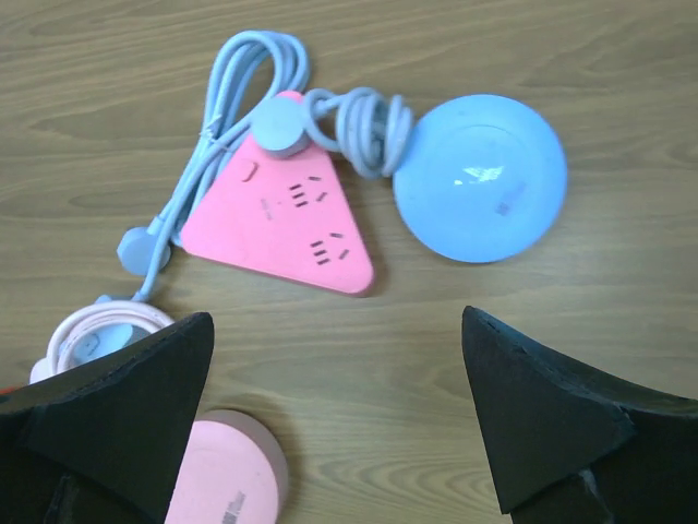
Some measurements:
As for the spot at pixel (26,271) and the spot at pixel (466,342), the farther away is the spot at pixel (26,271).
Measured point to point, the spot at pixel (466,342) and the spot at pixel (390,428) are 17.8cm apart.
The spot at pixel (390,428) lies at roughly 29.9cm from the camera.
